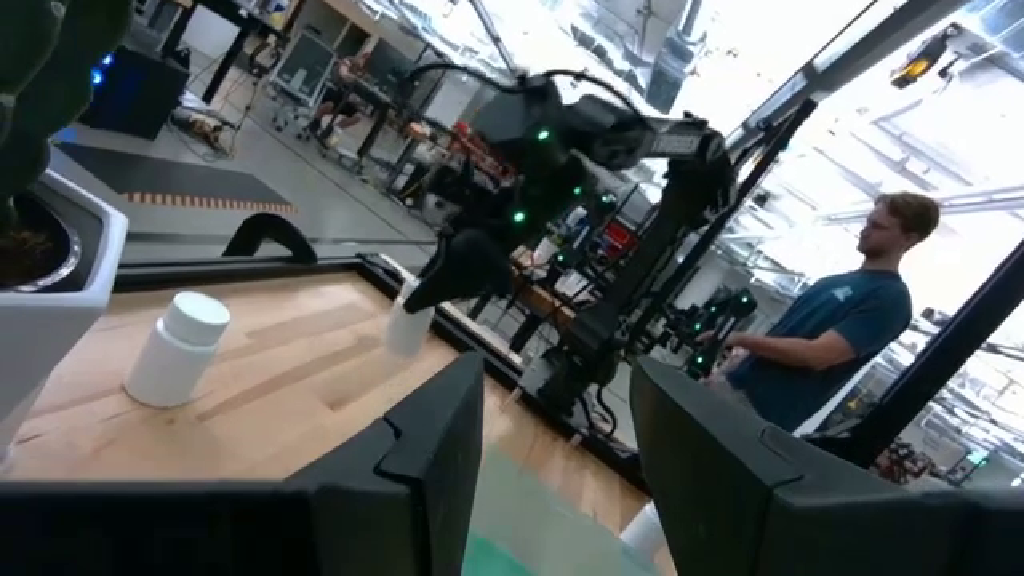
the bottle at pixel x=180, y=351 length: 0.08 m
